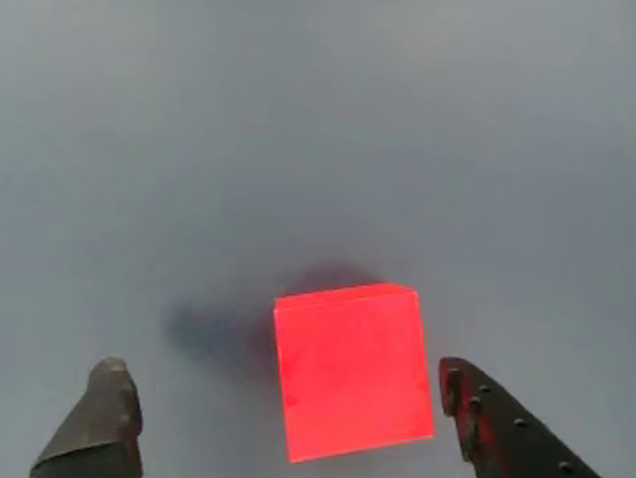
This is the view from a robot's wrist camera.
<question>How much distance lies between the surface at <549, 69> and the surface at <602, 154>, point to point?
1: 4.9 cm
2: 3.4 cm
3: 7.1 cm</question>
<answer>2</answer>
<question>How far off is the surface at <602, 154> from whoever took this picture?
1: 16.2 cm
2: 108.4 cm
3: 30.5 cm
4: 57.5 cm</question>
<answer>1</answer>
<question>depth of the surface at <266, 472>
1: 7.5 cm
2: 1.7 cm
3: 15.8 cm
4: 3.6 cm</question>
<answer>3</answer>
<question>For this image, determine the depth of the surface at <189, 181>.
1: 29.7 cm
2: 15.7 cm</question>
<answer>2</answer>
<question>Tell me how far into the scene the surface at <503, 290> sits, measured from the camera.
1: 11.4 cm
2: 8.0 cm
3: 16.2 cm
4: 5.6 cm</question>
<answer>3</answer>
<question>Work out how far the surface at <219, 240> is from the surface at <266, 472>.
1: 7.3 cm
2: 12.5 cm</question>
<answer>1</answer>
<question>How far back from the lens is the surface at <128, 173>?
1: 3.3 cm
2: 15.6 cm
3: 33.6 cm
4: 7.2 cm</question>
<answer>2</answer>
